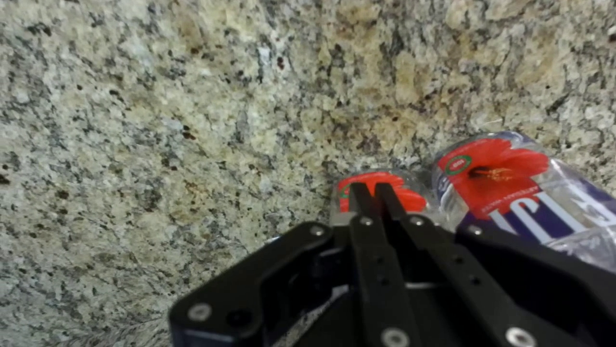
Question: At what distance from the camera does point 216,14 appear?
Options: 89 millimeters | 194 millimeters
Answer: 194 millimeters

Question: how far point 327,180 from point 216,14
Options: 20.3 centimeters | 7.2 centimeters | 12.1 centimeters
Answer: 12.1 centimeters

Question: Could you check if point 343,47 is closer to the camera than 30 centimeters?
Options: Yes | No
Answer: Yes

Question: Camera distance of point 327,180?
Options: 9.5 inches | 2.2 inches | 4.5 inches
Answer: 9.5 inches

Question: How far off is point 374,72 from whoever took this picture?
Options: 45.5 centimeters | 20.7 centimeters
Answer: 20.7 centimeters

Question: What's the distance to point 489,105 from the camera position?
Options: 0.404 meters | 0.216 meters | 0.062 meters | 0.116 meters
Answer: 0.216 meters

